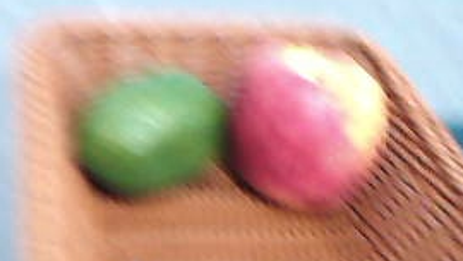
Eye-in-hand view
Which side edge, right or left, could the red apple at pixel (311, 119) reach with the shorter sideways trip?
Right.
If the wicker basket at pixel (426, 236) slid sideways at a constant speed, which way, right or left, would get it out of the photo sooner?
Right.
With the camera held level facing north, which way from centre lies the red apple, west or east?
East.
